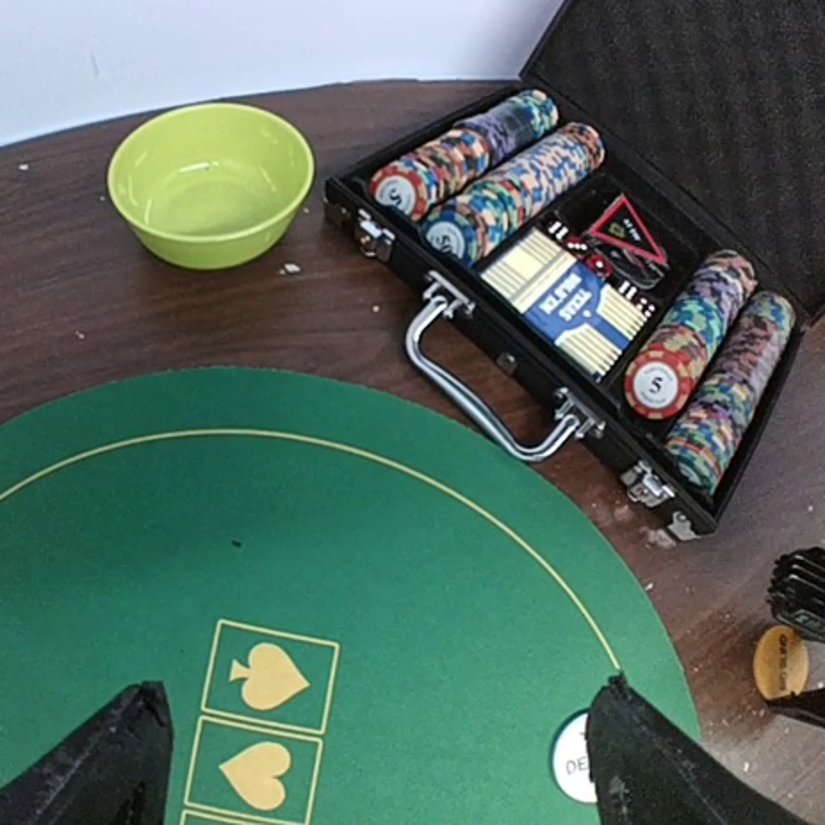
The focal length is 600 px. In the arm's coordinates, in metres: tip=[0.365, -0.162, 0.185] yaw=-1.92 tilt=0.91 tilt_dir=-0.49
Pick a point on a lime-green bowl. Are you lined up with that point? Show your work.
Lime-green bowl: at (211, 179)
Spot straight below the gripper: (317, 704)
Offset right in the picture ≈ -0.079 m
Offset up in the picture ≈ 0.290 m
Picture right, in the arm's axes = (cos(yaw), sin(yaw)) = (cos(-1.92), sin(-1.92)) = (-0.342, -0.940)
Picture up, in the arm's axes = (-sin(yaw), cos(yaw)) = (0.940, -0.342)
Move = offset right * picture right + offset up * picture up = -0.079 * (-0.342, -0.940) + 0.290 * (0.940, -0.342) = (0.300, -0.025) m
Target = tip + move = (0.365, -0.162) + (0.300, -0.025) = (0.665, -0.187) m
Distance to move = sqrt(0.300^2 + (-0.025)^2) = 0.301 m
Lined up (within 0.02 m)? 0.301 >= 0.02, so no
